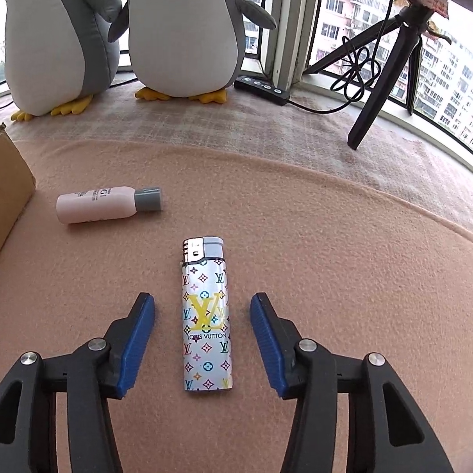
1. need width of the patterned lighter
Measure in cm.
About 2.2cm across.
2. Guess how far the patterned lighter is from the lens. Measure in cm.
Its depth is about 11.5cm.
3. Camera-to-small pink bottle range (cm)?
Approximately 14.0cm.
